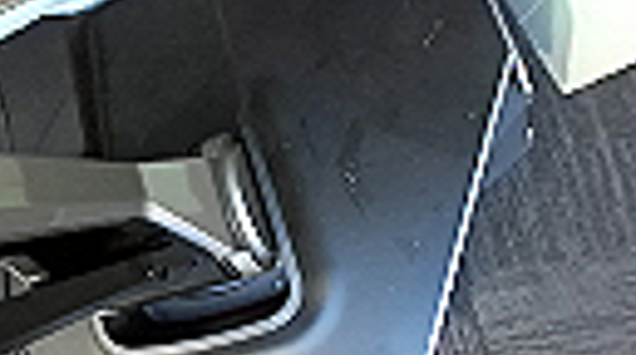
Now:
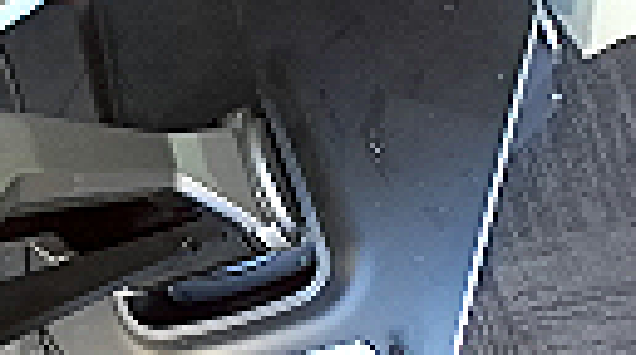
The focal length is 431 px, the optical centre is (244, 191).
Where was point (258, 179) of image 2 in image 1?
[234, 210]
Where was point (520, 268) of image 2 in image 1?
[499, 298]
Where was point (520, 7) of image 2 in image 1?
[493, 50]
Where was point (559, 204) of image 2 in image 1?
[538, 235]
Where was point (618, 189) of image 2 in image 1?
[595, 223]
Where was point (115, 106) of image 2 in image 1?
[101, 124]
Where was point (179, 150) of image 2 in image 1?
[150, 180]
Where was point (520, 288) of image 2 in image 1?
[498, 317]
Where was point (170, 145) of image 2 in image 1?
[140, 175]
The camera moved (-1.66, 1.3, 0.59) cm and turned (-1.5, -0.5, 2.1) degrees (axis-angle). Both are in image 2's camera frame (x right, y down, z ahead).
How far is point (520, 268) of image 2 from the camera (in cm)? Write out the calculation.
Same point in image 1: (499, 298)
Lens distortion: small
Without the rotation = (499, 298) rotated by (1.5, 0.5, -2.1) degrees = (506, 277)
Disparity in x = 506 - 520 = -14 px
Pixels from centre = 506 - 244 = 262 px
Depth = (focal length × move right - pixels from centre × move ahead) / disparity = (431 × (-1.66) - 262 × 0.59) / (-14) = (-715.46 - 154.58) / (-14) = -870.04 / (-14) = 62.1 cm
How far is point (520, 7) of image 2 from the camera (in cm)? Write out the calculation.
Same point in image 1: (493, 50)
Lens distortion: small
Without the rotation = (493, 50) rotated by (1.5, 0.5, -2.1) degrees = (495, 27)
Disparity in x = 495 - 520 = -25 px
Pixels from centre = 495 - 244 = 251 px
Depth = (focal length × move right - pixels from centre × move ahead) / disparity = (431 × (-1.66) - 251 × 0.59) / (-25) = (-715.46 - 148.09) / (-25) = -863.55 / (-25) = 34.5 cm
